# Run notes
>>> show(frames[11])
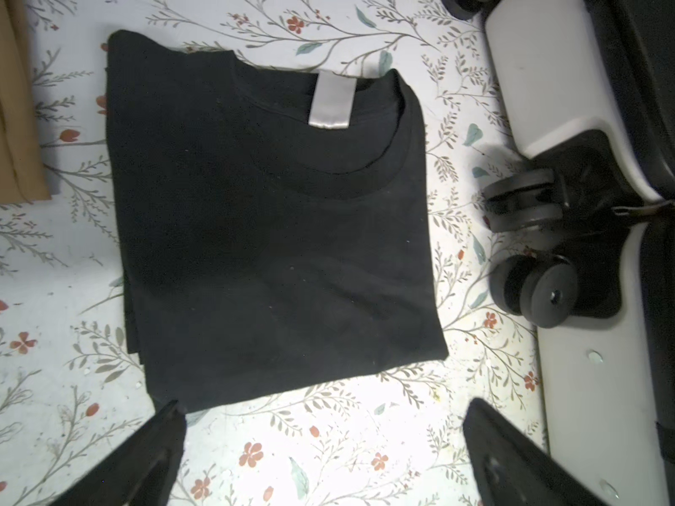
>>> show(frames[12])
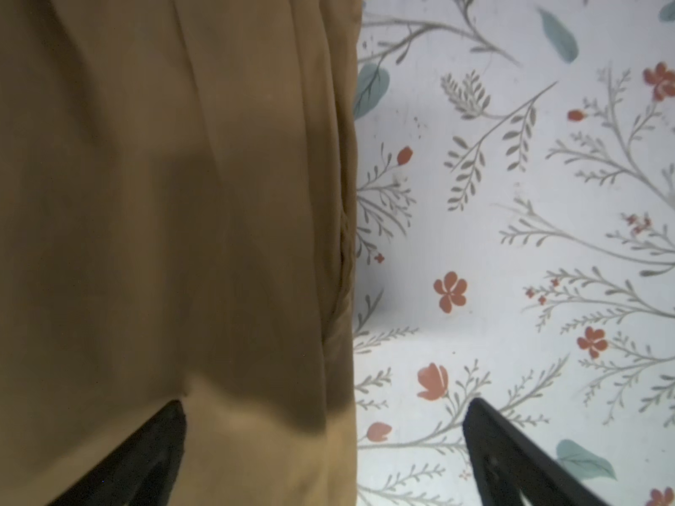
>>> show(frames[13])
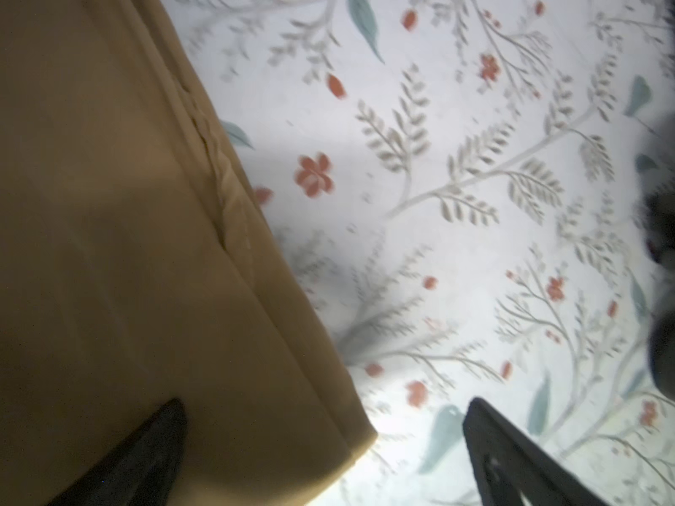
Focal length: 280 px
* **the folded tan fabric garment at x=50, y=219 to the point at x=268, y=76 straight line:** 8.6 cm
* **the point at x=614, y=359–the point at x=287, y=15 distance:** 24.3 cm
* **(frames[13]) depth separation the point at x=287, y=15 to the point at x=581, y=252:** 5.3 cm
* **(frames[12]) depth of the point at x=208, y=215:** 9.4 cm
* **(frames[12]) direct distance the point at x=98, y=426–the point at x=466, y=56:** 20.1 cm
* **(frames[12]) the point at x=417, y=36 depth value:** 13.6 cm
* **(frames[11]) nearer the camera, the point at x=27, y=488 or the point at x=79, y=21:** The point at x=27, y=488
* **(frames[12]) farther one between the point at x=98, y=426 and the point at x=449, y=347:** The point at x=449, y=347
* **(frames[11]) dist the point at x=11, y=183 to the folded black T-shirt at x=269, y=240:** 15.4 cm
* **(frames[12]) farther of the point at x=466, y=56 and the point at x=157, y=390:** The point at x=466, y=56
